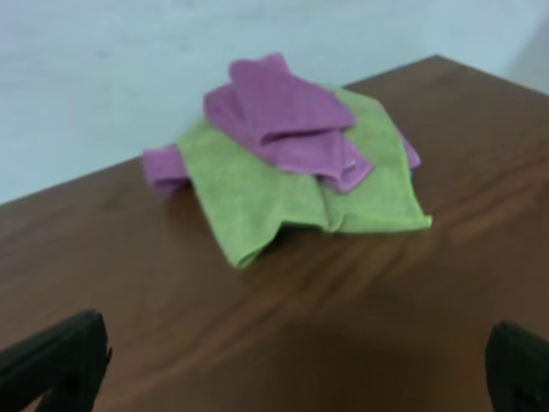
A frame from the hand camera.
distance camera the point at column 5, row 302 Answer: roughly 381 mm
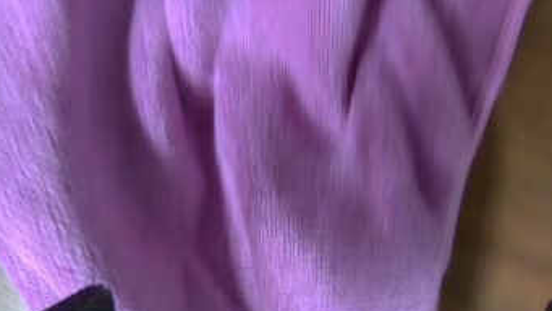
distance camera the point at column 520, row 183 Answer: roughly 160 mm
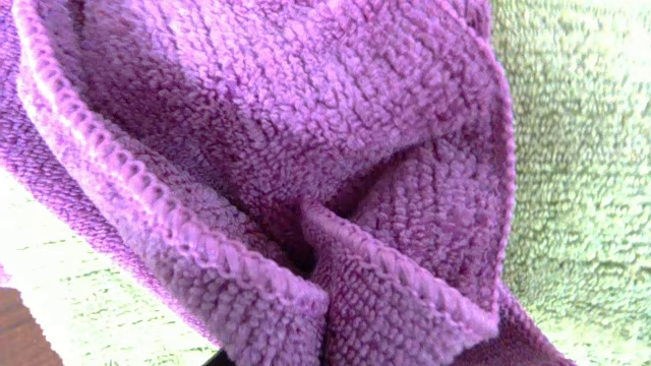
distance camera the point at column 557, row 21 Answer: roughly 85 mm
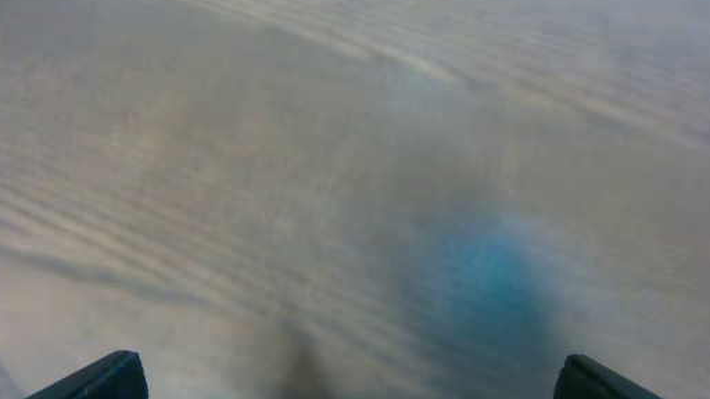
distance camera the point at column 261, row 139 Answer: roughly 244 mm
